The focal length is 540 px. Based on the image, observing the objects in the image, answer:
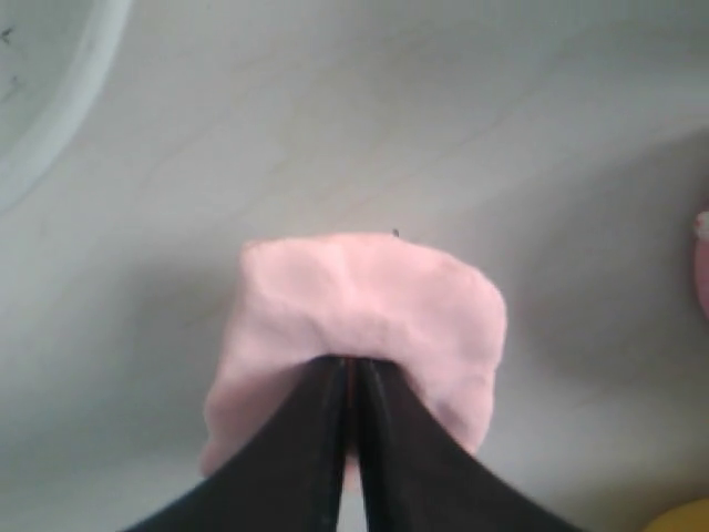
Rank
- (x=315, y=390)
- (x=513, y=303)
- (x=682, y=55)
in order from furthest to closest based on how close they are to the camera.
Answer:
(x=513, y=303), (x=682, y=55), (x=315, y=390)

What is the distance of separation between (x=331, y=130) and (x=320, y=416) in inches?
2.64

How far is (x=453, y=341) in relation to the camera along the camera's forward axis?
0.108 meters

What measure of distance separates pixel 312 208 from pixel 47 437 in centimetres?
11.0

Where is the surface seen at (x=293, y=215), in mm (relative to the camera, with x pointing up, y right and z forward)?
(6, -15, 134)

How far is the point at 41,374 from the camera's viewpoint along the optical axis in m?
0.157

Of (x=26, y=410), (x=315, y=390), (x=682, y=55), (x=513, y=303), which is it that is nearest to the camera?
(x=315, y=390)

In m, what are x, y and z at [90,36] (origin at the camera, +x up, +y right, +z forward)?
(0.044, -0.056, 0.117)

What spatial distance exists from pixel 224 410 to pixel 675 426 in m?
0.116

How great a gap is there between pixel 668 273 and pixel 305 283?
8.8 centimetres

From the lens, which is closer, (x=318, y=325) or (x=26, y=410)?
(x=318, y=325)

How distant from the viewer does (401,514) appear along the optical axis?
0.063 m

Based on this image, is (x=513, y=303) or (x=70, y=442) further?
(x=70, y=442)

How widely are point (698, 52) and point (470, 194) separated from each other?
5.4 centimetres

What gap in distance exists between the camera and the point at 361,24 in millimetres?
118

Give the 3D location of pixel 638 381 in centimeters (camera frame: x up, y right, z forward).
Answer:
(-3.6, 7.3, 14.1)

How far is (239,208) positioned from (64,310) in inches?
2.31

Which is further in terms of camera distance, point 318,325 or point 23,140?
point 23,140

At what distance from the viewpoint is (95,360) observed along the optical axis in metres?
0.154

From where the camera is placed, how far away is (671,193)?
0.124m

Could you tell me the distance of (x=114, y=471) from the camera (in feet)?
0.547

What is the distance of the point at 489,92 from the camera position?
0.121 metres

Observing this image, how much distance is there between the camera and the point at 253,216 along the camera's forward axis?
0.135m
